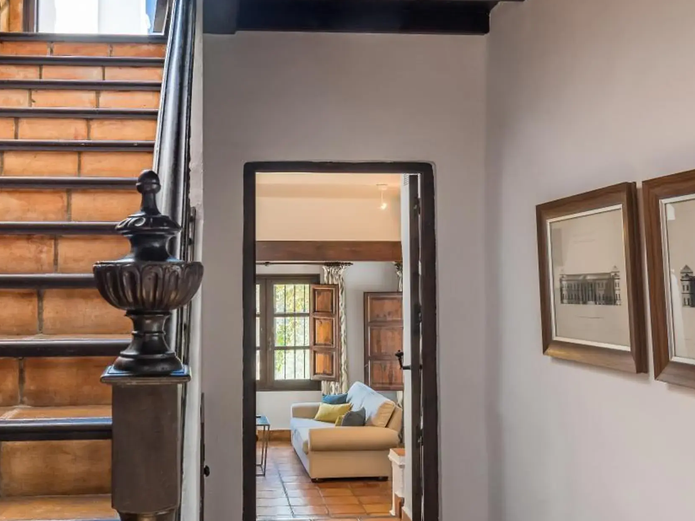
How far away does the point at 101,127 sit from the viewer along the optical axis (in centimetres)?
303

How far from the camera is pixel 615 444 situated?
2.36 metres

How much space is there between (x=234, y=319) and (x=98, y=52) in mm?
1563

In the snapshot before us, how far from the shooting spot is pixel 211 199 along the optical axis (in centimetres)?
319

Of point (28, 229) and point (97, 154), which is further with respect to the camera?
point (97, 154)

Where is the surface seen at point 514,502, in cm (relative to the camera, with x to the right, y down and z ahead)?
(64, 93, 310)

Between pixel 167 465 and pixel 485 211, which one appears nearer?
pixel 167 465

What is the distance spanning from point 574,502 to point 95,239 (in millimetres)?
1756

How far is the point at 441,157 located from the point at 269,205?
460cm

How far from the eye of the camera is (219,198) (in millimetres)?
3198

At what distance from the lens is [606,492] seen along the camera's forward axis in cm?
242

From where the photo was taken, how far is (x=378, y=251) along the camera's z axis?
7.96 meters

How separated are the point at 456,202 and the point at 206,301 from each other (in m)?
1.15

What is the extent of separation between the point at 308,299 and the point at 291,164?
7.36 meters

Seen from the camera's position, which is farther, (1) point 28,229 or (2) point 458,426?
(2) point 458,426

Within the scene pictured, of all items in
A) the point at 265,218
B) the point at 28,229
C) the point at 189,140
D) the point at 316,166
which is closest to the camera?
the point at 189,140

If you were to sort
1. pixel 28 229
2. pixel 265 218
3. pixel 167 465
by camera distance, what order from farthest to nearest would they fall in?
pixel 265 218
pixel 28 229
pixel 167 465

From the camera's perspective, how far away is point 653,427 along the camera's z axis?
7.11ft

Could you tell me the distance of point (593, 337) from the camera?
8.04 feet

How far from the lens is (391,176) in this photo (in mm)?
6970

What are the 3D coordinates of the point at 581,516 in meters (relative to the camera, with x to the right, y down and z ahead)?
(0.74, 0.82, 2.58)

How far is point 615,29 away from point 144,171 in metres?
1.72

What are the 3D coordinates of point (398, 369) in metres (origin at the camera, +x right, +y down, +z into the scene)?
(0.61, 1.32, 9.62)
